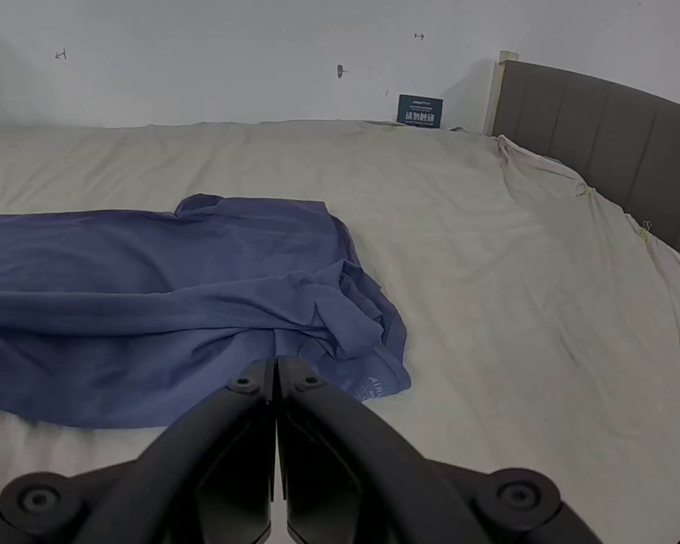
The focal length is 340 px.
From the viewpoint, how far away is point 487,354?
1.040ft

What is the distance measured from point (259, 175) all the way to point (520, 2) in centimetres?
124.3

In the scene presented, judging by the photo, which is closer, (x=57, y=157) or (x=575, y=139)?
(x=57, y=157)

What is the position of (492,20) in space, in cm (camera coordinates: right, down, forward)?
(61.4, -87.6, 93.4)

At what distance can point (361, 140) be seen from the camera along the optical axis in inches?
32.86

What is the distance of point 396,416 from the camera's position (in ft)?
0.845

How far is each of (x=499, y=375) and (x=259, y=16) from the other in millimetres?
1087

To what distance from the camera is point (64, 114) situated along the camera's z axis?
82.0cm

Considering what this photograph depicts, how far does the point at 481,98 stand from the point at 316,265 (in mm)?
1144

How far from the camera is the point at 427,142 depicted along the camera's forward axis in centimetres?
88.5

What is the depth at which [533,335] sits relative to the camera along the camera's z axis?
13.46 inches

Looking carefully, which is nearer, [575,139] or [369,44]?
[575,139]

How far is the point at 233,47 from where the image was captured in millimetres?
851

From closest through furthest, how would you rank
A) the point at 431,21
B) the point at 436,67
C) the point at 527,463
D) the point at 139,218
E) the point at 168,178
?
the point at 527,463 < the point at 139,218 < the point at 168,178 < the point at 431,21 < the point at 436,67

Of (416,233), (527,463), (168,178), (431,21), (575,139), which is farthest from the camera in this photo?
(431,21)

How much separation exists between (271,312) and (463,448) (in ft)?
0.636

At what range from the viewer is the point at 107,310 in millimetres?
250

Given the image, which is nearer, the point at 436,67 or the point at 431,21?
the point at 431,21

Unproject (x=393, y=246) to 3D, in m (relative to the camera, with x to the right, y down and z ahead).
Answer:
(0.071, -0.032, 0.439)

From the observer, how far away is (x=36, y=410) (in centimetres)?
17.8

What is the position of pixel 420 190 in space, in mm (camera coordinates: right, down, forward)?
(149, -144, 597)

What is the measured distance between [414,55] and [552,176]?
24.54 inches

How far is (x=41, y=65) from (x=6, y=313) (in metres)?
1.137
